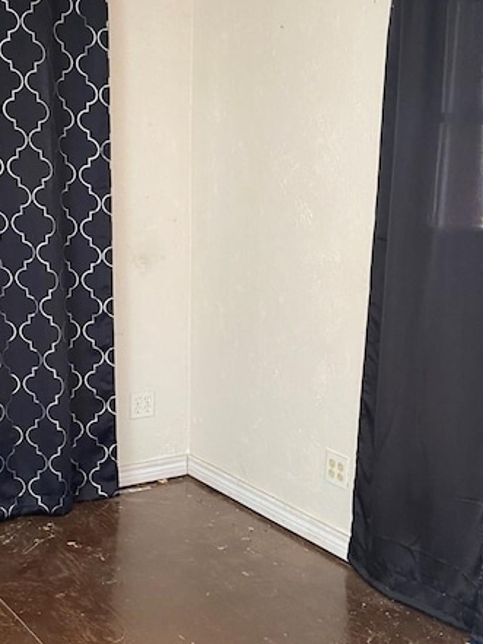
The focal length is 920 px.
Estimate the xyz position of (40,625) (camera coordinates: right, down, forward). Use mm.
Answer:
(-597, 900, 2687)

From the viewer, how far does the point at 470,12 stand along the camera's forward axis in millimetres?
2527

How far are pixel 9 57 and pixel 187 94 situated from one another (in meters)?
0.78

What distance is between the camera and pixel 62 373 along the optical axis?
136 inches

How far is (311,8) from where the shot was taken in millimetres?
3130

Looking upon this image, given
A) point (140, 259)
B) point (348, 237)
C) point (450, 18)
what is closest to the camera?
point (450, 18)

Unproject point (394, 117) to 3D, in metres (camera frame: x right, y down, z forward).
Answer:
(0.46, -0.61, 2.77)

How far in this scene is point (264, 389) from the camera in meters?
3.52

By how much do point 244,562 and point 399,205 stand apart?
1325 millimetres

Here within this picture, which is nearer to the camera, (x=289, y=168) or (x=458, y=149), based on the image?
(x=458, y=149)

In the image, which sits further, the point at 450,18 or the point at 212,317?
the point at 212,317

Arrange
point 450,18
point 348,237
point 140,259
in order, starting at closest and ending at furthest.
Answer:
point 450,18, point 348,237, point 140,259

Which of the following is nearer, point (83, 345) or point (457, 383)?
point (457, 383)

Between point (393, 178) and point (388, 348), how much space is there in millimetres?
514

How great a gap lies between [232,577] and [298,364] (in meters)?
0.79

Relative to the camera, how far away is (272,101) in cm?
334

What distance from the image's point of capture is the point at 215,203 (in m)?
3.69

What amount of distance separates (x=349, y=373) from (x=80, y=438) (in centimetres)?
116

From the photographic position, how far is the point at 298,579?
3.02 metres

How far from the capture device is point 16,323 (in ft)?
11.1

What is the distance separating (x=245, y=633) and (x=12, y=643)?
2.21 feet

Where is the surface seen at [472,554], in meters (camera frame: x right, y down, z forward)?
(0.67, 0.67, 2.63)

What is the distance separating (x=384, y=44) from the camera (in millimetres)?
2864
